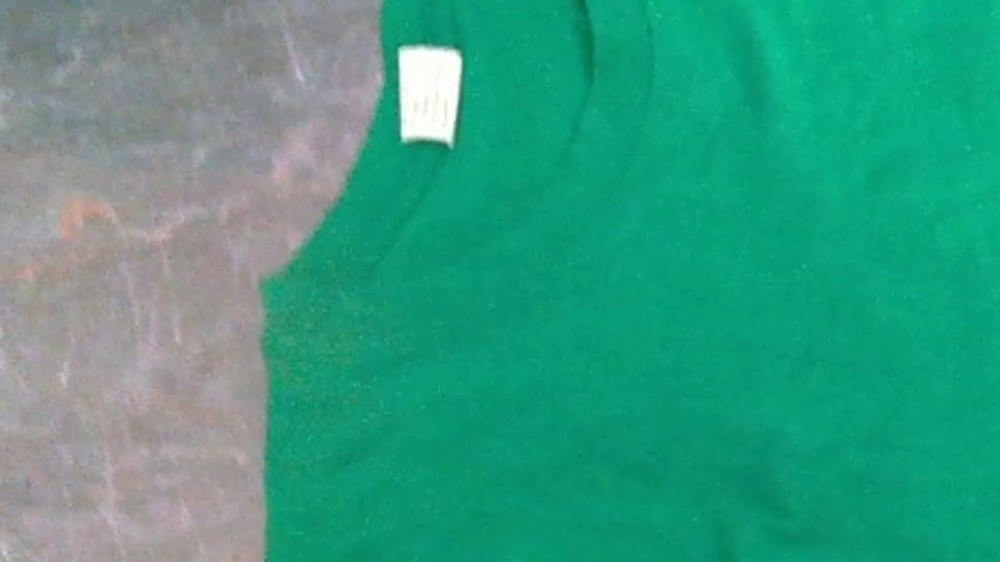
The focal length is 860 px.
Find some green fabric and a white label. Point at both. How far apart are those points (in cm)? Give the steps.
Green fabric: at (821, 341), depth: about 26.2 cm
White label: at (430, 70), depth: about 28.5 cm
Offset across the image: about 15.5 cm
Depth offset = 28.5 - 26.2 = 2.3 cm
Total distance = sqrt(offset across the image^2 + depth offset^2) = sqrt(15.5^2 + 2.3^2) = 15.7 cm
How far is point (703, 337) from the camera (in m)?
0.265
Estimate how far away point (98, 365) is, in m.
0.276
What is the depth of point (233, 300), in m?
0.278
